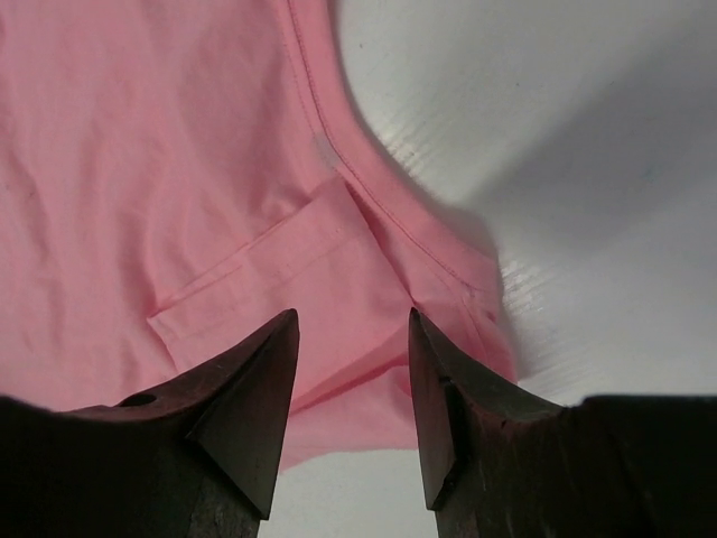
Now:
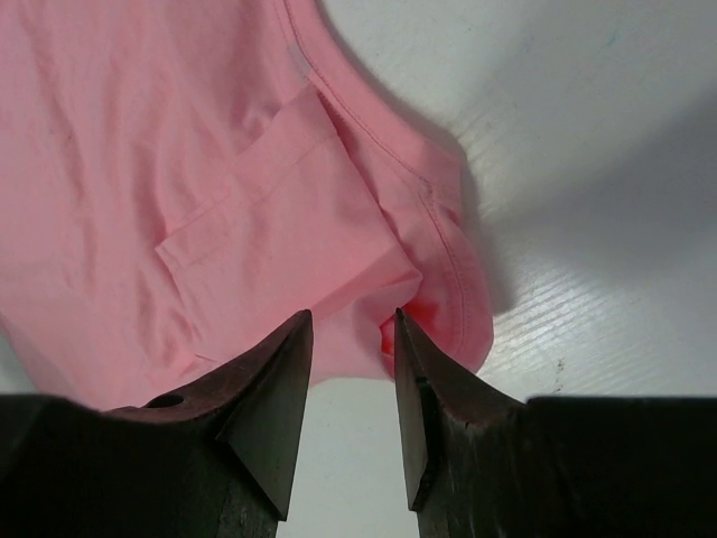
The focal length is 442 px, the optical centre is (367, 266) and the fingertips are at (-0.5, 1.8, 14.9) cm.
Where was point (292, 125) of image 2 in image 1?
[323, 218]
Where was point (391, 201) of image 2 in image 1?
[426, 295]
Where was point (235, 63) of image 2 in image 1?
[254, 148]
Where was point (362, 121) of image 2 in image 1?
[395, 217]
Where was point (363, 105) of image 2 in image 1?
[396, 202]
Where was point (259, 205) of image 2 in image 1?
[278, 289]
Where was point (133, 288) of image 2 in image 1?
[116, 356]
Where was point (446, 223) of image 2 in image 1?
[486, 323]
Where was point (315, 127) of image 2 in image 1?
[347, 222]
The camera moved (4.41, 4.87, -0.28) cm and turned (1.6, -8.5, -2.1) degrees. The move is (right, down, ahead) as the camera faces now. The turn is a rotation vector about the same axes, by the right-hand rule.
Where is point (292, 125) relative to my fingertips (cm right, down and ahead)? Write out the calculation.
Match in image 1: (323, 218)
Lens distortion: small
Without the rotation = (323, 218) rotated by (-1.6, 8.5, 2.1) degrees = (390, 230)
Shift in y = 230 - 125 = 105 px
Pixels from centre = 230 - 266 = -36 px
Depth = (focal length × move down - pixels from centre × move ahead) / shift = (442 × 4.87 - (-36) × (-0.28)) / 105 = (2152.54 - 10.08) / 105 = 2142.46 / 105 = 20.4 cm
Right of the camera = (x - centre x) × depth / focal length = (292 - 367) × 20.4 / 442 = -3.5 cm
Down from the camera = (y - centre y) × depth / focal length = (125 - 266) × 20.4 / 442 = -6.5 cm
Offset = (right, down, depth) - fingertips = (-3.5, -6.5, 20.4) - (-0.5, 1.8, 14.9) = (-3.0, -8.3, 5.5) cm
Would the fingertips close on that exact spot? no
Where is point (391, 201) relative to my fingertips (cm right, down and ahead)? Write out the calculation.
Match in image 1: (426, 295)
Lens distortion: small
Without the rotation = (426, 295) rotated by (-1.6, 8.5, 2.1) degrees = (493, 312)
Shift in y = 312 - 201 = 111 px
Pixels from centre = 312 - 266 = 46 px
Depth = (focal length × move down - pixels from centre × move ahead) / shift = (442 × 4.87 - 46 × (-0.28)) / 111 = (2152.54 - (-12.88)) / 111 = 2165.42 / 111 = 19.5 cm
Right of the camera = (x - centre x) × depth / focal length = (391 - 367) × 19.5 / 442 = 1.1 cm
Down from the camera = (y - centre y) × depth / focal length = (201 - 266) × 19.5 / 442 = -2.9 cm
Offset = (right, down, depth) - fingertips = (1.1, -2.9, 19.5) - (-0.5, 1.8, 14.9) = (1.6, -4.7, 4.6) cm
Would the fingertips close on that exact spot? no
